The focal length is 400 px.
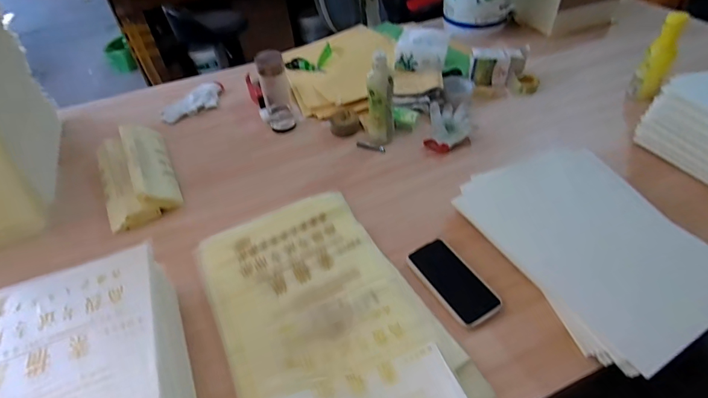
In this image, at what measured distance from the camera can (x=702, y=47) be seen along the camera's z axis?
1127 millimetres

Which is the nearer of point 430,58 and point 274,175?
point 274,175

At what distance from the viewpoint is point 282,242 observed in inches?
29.53

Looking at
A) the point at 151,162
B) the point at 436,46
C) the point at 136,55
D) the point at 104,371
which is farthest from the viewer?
the point at 136,55

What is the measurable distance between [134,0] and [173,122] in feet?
4.987

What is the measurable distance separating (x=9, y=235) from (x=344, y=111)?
74.9cm

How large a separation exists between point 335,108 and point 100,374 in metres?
0.748

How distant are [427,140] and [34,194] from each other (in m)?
0.833

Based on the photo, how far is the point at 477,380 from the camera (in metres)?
0.554

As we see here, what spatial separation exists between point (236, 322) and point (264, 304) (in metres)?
0.052

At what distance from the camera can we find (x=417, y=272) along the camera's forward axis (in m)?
0.681

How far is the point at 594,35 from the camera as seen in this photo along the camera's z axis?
4.327ft

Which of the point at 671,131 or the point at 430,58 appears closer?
the point at 671,131

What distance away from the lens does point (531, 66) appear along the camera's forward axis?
1.264 metres

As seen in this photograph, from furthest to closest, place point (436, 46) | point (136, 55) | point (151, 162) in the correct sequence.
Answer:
point (136, 55)
point (436, 46)
point (151, 162)

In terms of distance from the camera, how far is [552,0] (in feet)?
3.838

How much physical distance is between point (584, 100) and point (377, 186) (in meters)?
0.707

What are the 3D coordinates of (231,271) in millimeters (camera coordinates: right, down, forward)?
(-217, 128, 707)

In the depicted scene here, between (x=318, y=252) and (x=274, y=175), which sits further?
(x=274, y=175)

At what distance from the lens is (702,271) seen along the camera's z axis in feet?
2.086

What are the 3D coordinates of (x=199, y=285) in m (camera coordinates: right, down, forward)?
(-0.281, 0.157, 0.722)

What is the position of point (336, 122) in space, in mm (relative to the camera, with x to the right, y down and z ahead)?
(-41, -186, 958)

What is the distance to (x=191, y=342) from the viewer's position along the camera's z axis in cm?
62.5
